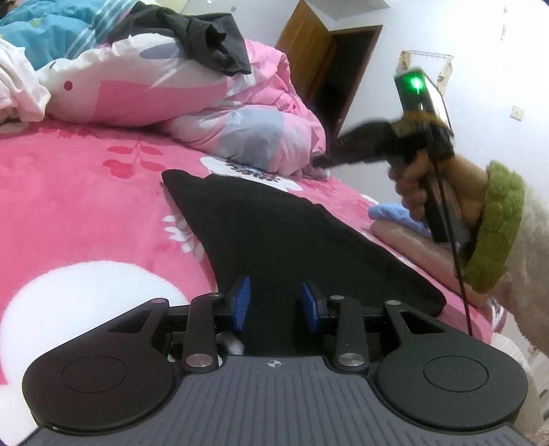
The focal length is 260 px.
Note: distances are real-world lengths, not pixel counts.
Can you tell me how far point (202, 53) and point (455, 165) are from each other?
467mm

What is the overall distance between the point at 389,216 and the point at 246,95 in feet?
1.526

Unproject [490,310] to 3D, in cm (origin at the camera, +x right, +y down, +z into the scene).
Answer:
(33.6, 13.1, 28.5)

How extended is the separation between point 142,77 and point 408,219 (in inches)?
20.25

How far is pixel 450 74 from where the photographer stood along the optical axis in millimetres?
1227

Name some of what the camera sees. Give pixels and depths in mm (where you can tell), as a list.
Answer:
- green fuzzy cuff [493, 226]: 179 mm
- dark grey garment [210, 40]: 409 mm
- blue-green patterned cover [44, 38]
- green light [416, 82]: 191 mm
- black garment [280, 234]
- brown door [308, 44]: 2089 mm

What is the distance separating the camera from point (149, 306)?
3.46 inches

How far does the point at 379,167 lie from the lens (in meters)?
1.715

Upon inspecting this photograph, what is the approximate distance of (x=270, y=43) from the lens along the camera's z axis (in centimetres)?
206.8

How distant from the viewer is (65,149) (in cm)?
25.7

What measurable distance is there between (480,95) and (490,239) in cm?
161.2

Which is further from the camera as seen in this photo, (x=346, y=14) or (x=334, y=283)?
(x=346, y=14)

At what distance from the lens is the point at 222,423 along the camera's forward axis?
4.0cm

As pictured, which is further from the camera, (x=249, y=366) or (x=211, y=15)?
(x=211, y=15)

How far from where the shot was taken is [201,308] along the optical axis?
0.090 meters

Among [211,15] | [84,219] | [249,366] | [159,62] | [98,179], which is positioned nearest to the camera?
[249,366]

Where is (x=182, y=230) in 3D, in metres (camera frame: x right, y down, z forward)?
(-0.077, 0.002, 0.203)

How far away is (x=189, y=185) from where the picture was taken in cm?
26.2
